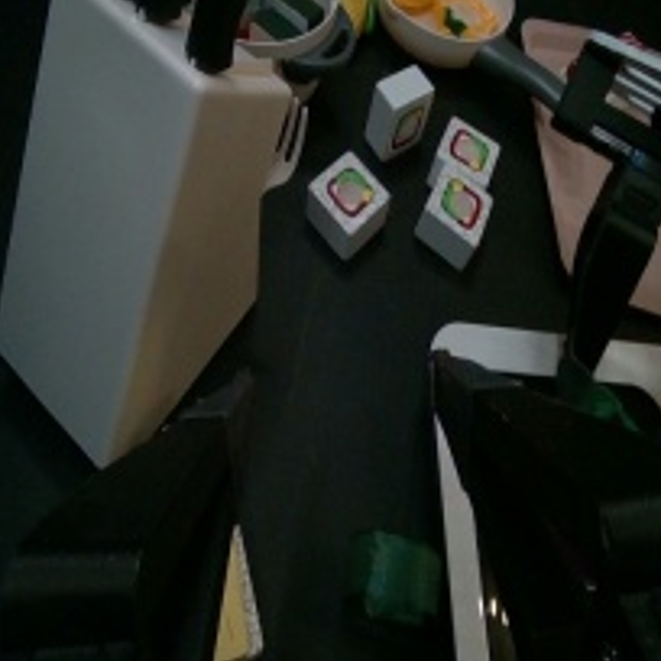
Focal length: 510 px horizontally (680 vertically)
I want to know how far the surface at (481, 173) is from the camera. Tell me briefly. 31.6 centimeters from the camera.
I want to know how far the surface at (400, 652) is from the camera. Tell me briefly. 22.6 centimeters from the camera.
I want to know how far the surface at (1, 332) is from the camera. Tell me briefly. 21.8 centimeters from the camera.
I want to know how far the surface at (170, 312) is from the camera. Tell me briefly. 20.2 centimeters from the camera.
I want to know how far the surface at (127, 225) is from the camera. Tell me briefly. 18.2 centimeters from the camera.
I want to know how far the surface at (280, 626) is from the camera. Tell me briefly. 22.3 centimeters from the camera.
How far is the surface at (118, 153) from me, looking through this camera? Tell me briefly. Depth: 17.8 centimeters.
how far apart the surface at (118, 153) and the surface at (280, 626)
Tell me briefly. Somewhere around 16.0 centimeters.
